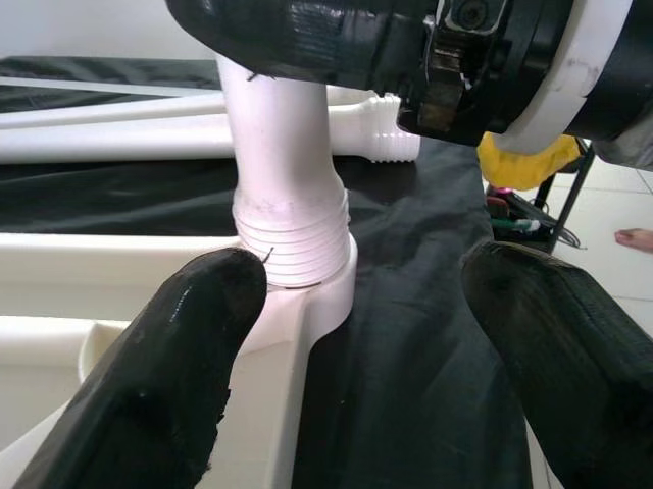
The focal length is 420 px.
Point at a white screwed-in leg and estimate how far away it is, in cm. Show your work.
Position in the image: (291, 209)
Endpoints: (239, 174), (331, 164)
Size in pixels = √((331 - 239)² + (174 - 164)²) = 93 px
Real size ≈ 4.2 cm
Distance = focal length · real size / size in pixels = 420 · 4.2 / 93 = 19.0 cm
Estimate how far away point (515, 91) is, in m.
0.09
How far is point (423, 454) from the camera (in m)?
0.18
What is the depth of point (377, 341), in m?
0.23
